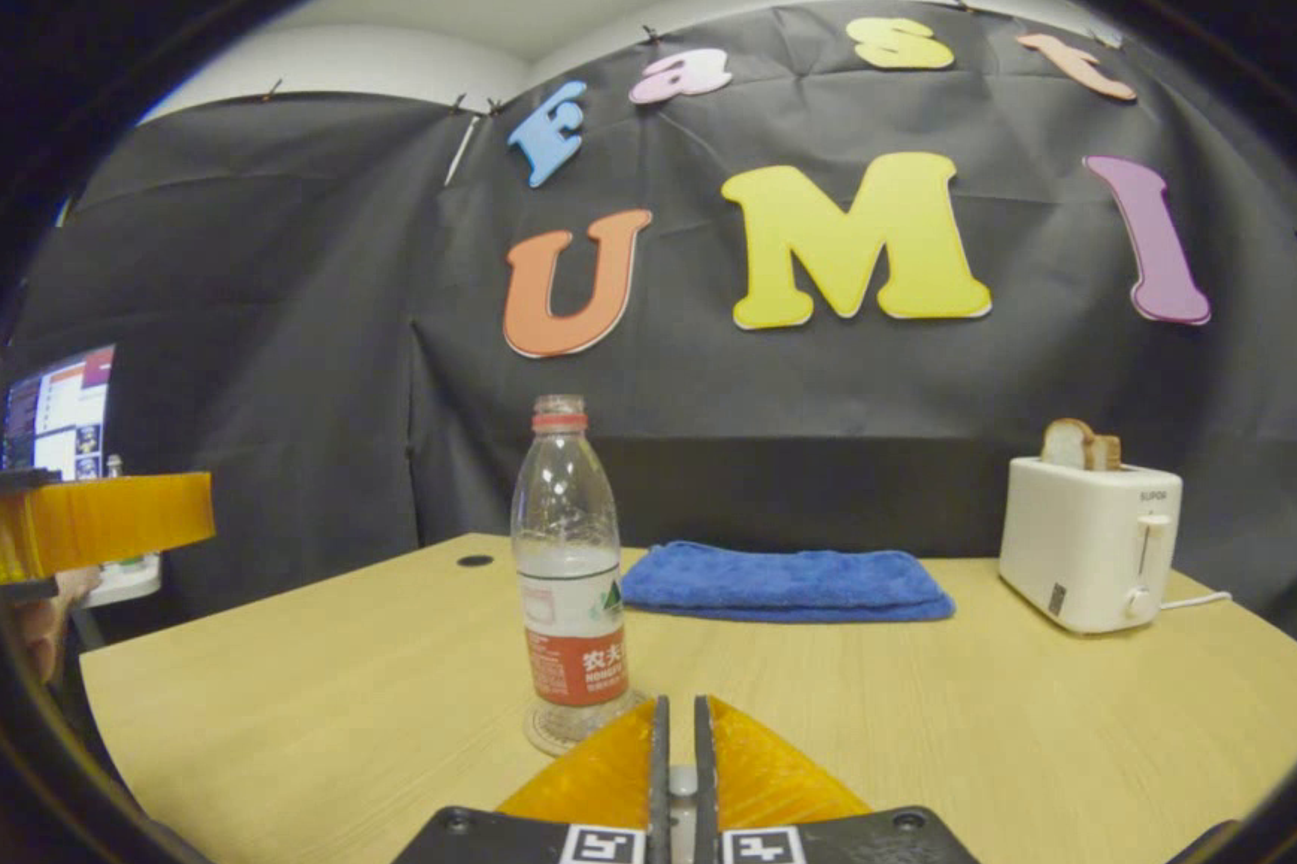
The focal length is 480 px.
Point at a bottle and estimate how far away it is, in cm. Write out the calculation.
Position in the image: (560, 502)
Edge pixels: (519, 577), (619, 570)
Apparent span = √((619 − 519)² + (577 − 570)²) = 100 px
True span ≈ 5.2 cm
Distance from the camera = focal length × true span ÷ apparent span = 480 × 5.2 ÷ 100 = 25.0 cm
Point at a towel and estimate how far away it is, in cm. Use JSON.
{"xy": [693, 579], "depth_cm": 52.1}
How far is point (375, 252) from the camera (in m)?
0.85
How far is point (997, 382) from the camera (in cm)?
48.3
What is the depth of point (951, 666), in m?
0.32
